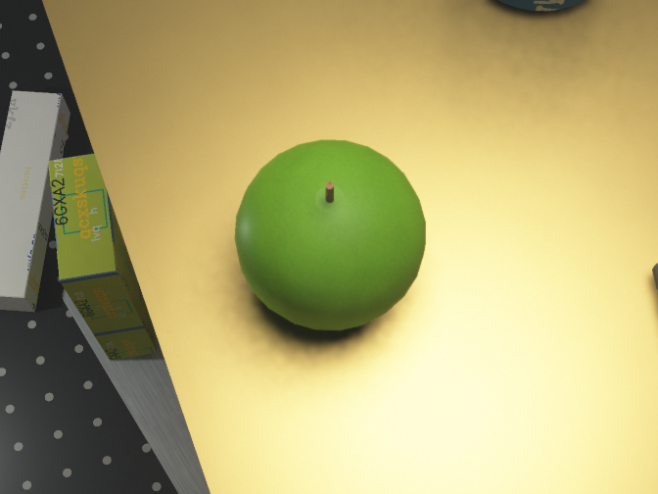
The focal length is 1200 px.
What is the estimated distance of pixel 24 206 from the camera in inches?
40.72

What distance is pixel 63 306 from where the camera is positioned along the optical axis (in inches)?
40.98

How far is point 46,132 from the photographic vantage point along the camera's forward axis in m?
1.06

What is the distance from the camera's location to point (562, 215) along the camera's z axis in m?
0.42

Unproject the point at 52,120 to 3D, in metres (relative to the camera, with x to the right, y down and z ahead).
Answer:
(-0.244, -0.112, 1.065)

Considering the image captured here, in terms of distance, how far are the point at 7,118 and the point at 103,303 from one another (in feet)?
0.85

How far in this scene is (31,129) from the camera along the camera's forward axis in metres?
1.06

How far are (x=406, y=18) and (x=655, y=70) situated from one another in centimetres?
9.4

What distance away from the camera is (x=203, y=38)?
0.45 meters

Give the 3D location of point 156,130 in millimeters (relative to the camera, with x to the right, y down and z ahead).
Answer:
(-62, -42, 432)

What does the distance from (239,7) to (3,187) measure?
2.103 feet

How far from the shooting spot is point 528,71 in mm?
440

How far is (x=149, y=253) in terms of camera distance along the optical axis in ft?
1.36

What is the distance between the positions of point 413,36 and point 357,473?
0.537 ft

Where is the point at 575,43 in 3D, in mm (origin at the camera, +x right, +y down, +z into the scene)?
(91, -75, 444)

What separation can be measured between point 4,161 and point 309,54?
2.187 feet

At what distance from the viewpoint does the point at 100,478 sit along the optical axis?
38.81 inches
